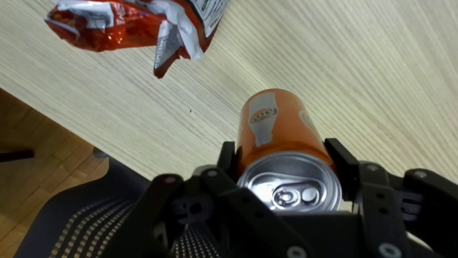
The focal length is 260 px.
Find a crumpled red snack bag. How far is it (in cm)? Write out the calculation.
Location: (132, 27)
Opposite edges: (61, 39), (212, 39)
Apparent size = 212 - 61 = 151 px
Physical size ≈ 11.4 cm
Distance from the camera = focal length · physical size / apparent size = 260 · 11.4 / 151 = 19.6 cm
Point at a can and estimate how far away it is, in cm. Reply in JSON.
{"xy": [282, 124], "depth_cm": 14.8}
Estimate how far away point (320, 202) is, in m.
0.13
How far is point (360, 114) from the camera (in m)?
0.31
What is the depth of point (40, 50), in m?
0.27
